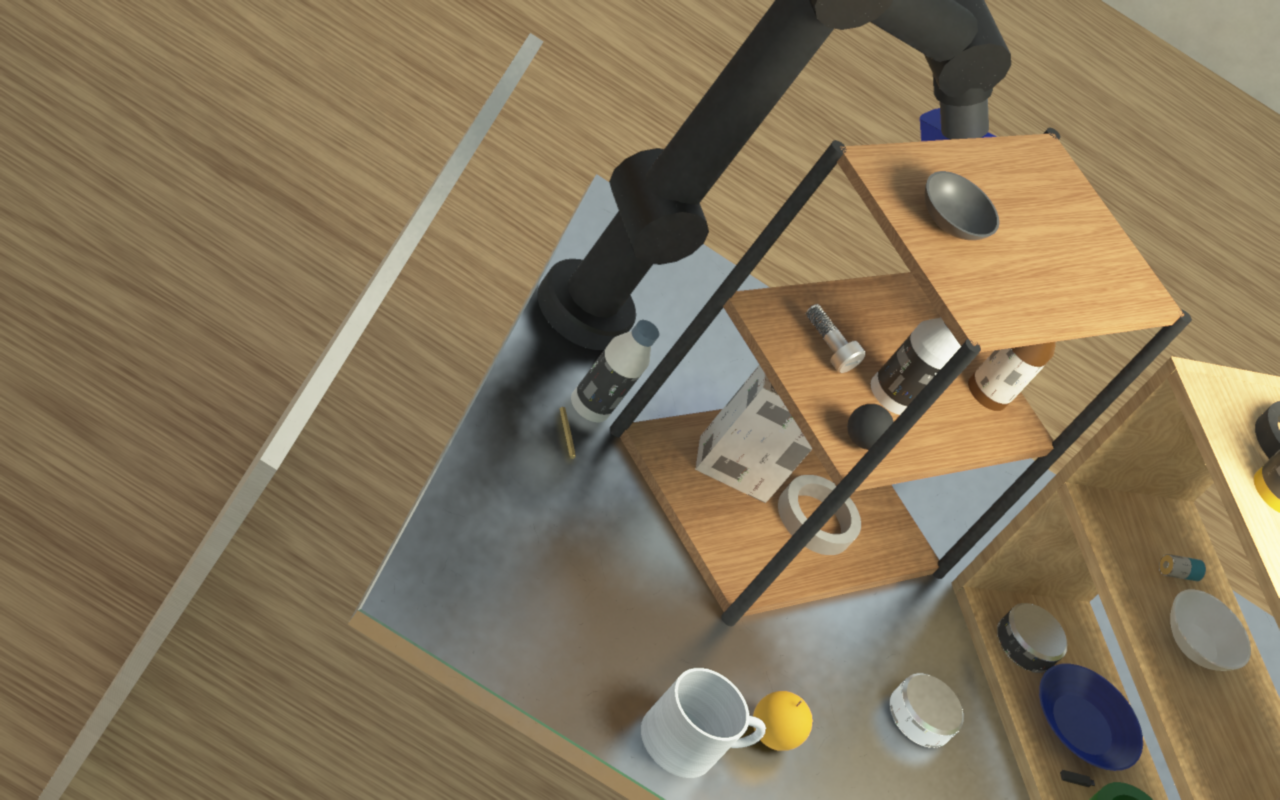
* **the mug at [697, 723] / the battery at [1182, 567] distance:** 62 cm
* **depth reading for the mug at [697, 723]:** 294 cm
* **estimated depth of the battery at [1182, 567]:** 313 cm
